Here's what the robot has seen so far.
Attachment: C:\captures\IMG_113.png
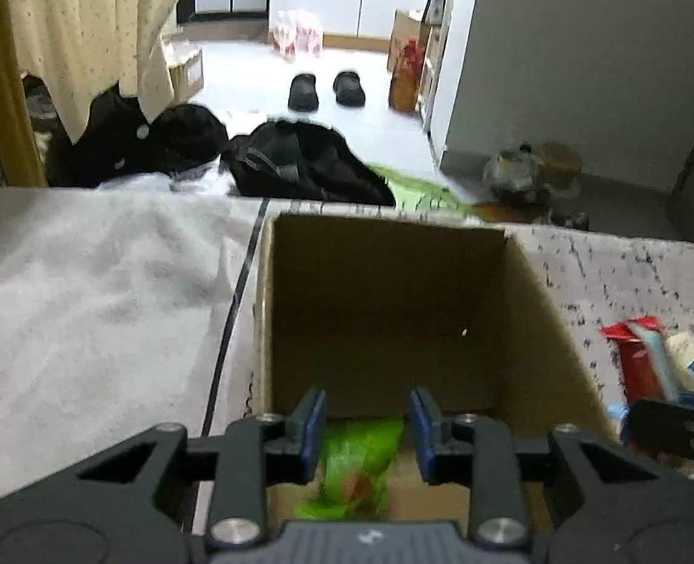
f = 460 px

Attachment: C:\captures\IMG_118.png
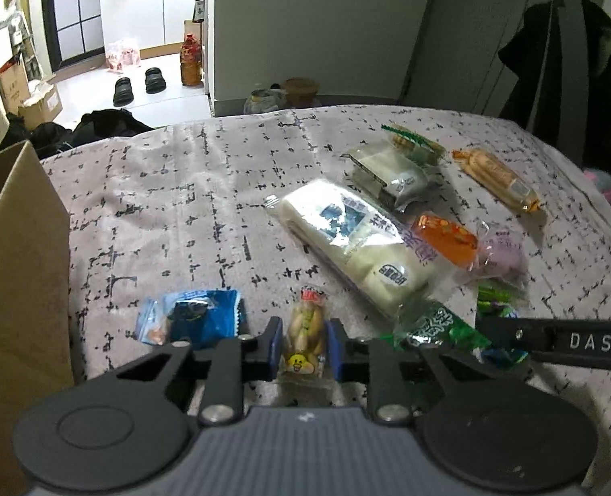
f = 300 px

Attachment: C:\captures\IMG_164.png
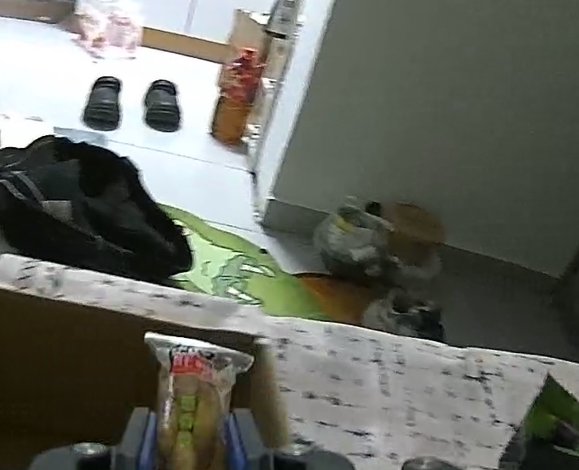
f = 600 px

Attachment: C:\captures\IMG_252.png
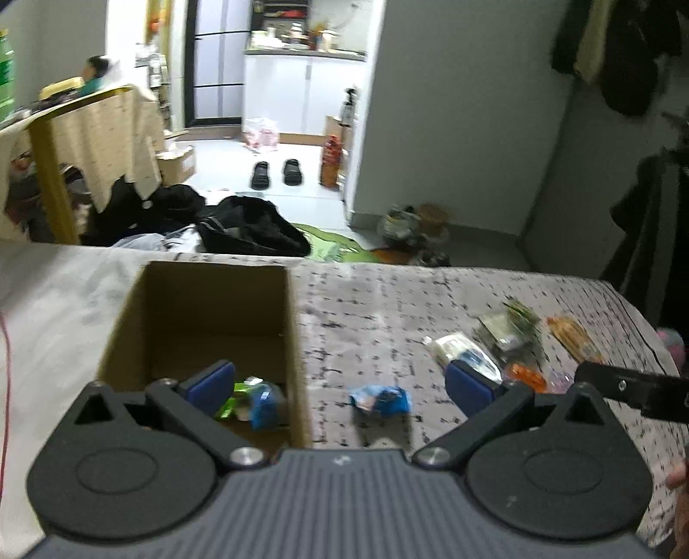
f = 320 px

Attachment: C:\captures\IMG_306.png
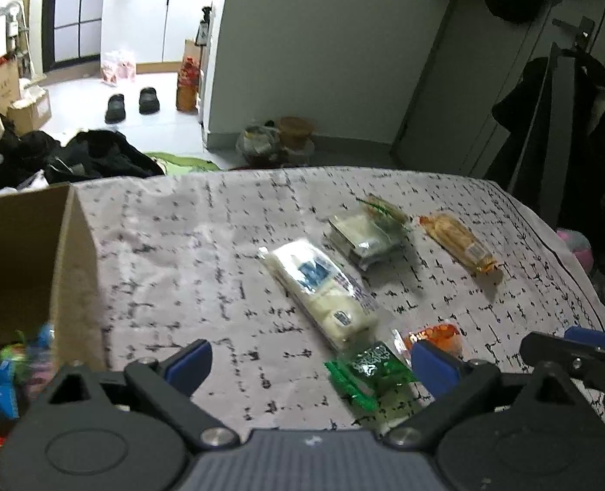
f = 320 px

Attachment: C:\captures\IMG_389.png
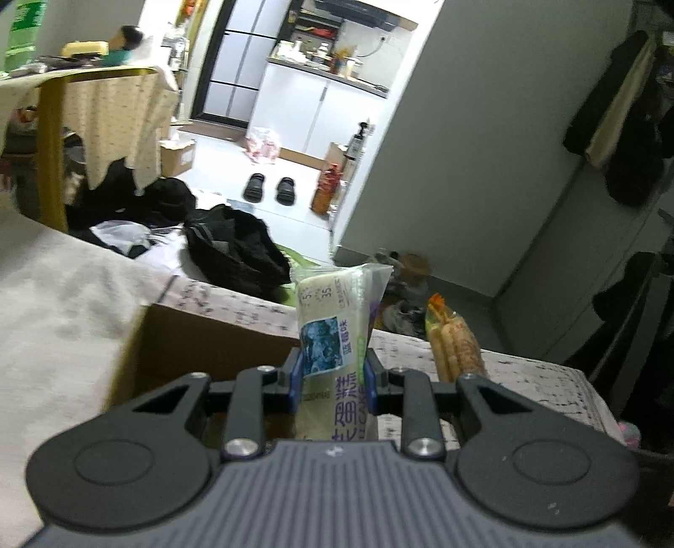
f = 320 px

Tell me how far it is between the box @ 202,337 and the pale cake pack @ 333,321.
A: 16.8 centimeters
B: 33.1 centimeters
A
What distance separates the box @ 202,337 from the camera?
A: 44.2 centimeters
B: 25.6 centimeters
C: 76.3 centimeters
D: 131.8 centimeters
B
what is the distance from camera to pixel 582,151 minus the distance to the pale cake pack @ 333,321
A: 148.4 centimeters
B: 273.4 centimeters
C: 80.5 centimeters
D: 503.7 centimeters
C
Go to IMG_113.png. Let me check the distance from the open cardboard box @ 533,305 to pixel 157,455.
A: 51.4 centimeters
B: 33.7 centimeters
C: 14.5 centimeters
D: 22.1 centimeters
D
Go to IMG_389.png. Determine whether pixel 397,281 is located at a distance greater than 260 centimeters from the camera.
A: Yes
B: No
B
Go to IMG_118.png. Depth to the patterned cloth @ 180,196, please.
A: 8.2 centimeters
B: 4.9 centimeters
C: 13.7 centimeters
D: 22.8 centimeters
D
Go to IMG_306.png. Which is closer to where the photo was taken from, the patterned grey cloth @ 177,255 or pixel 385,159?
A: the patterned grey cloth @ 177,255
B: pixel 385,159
A
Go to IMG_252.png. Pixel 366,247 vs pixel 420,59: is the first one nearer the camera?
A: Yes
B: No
B
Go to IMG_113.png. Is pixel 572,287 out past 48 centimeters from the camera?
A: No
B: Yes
A
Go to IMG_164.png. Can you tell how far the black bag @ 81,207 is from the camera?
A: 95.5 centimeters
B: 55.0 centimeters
A
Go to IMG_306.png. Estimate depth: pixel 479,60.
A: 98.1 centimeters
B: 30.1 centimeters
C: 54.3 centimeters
A
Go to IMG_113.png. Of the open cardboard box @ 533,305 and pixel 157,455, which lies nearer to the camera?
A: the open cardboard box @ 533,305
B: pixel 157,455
B
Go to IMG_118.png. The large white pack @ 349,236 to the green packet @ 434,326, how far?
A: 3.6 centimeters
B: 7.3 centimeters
B
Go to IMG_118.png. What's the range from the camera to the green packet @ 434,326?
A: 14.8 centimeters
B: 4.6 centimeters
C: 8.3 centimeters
A
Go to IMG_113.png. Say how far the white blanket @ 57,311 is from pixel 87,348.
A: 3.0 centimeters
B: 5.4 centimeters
B
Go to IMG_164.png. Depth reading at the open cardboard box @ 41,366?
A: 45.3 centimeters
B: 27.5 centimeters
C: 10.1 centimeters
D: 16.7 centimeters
B
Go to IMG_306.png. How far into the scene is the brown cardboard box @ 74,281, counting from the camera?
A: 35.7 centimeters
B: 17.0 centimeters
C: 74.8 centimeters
B
